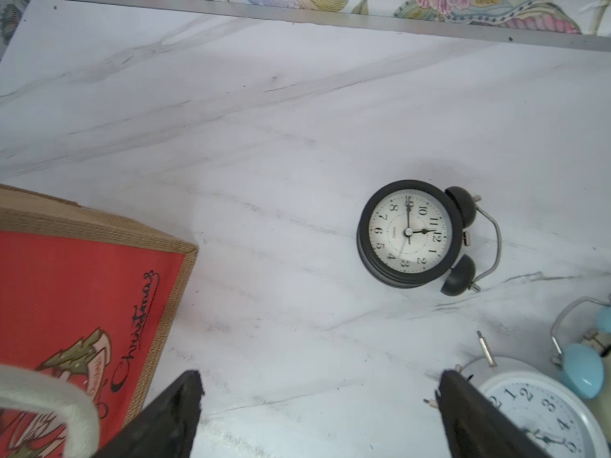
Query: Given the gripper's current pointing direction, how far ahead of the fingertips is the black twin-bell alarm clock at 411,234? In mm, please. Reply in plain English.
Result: Counting only the direction the gripper points, the black twin-bell alarm clock at 411,234 is ahead of the jaw tips by 138 mm.
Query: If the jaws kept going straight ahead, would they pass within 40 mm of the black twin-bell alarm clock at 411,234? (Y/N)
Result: N.
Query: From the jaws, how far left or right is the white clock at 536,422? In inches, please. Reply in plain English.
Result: I need to move sideways to line up with the white clock at 536,422, and the move is 5.9 in right.
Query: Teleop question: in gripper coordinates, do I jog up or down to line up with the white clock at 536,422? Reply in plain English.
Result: To aim directly at the white clock at 536,422, the end effector must shift, in its own frame, down.
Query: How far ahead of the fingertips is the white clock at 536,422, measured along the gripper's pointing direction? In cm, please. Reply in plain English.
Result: Along the tool axis, the white clock at 536,422 sits beyond the tool tip by 5.3 cm.
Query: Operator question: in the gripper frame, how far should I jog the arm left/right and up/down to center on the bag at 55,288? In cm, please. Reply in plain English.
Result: To line the gripper up with the bag at 55,288 in its own frame, it should move 17.8 cm left and 2.4 cm down.
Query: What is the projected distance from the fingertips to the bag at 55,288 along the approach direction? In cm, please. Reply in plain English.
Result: The approach-axis offset between the TCP and the bag at 55,288 is 8.4 cm.
